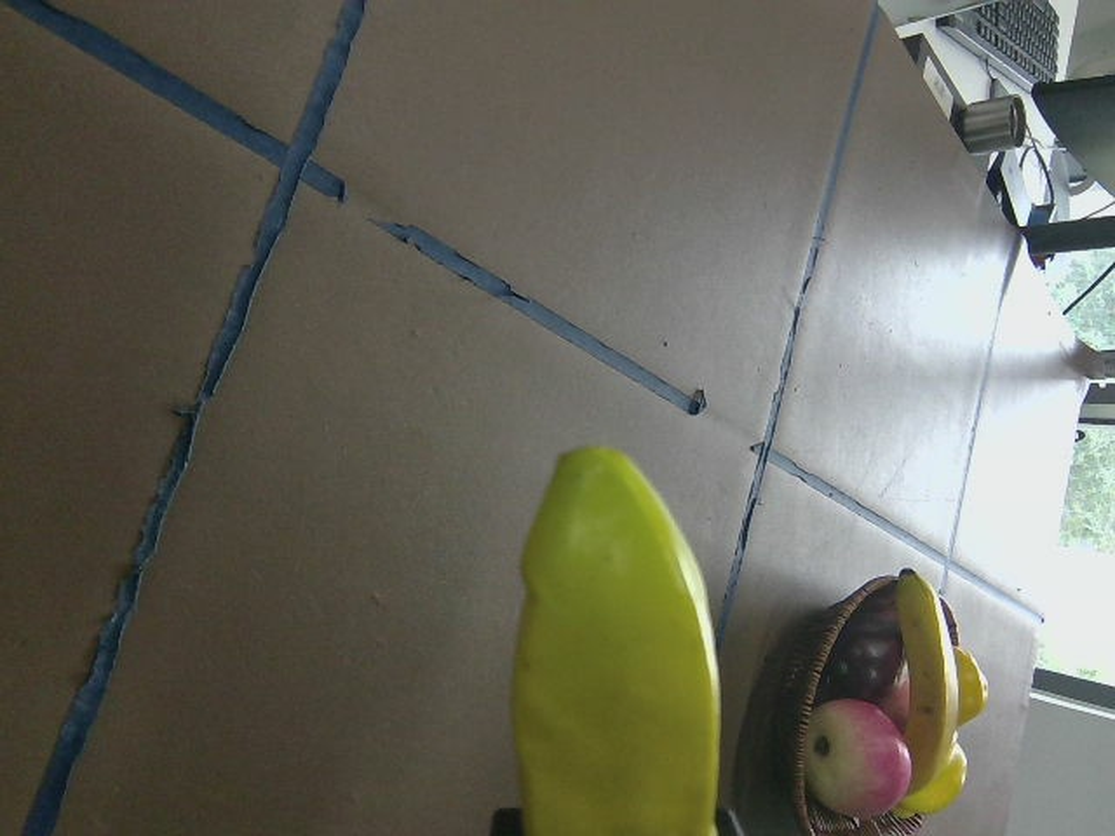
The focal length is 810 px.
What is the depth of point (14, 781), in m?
0.277
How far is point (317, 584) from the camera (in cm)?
35.3
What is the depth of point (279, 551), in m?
0.340
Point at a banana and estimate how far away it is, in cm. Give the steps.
Position in the image: (934, 692)
Opposite edges: (923, 579), (935, 776)
Size in the image = sqrt((935 - 923)^2 + (776 - 579)^2) = 197 px
Actual size: about 14.7 cm
Distance from the camera = focal length * actual size / size in the image = 810 * 14.7 / 197 = 60.4 cm
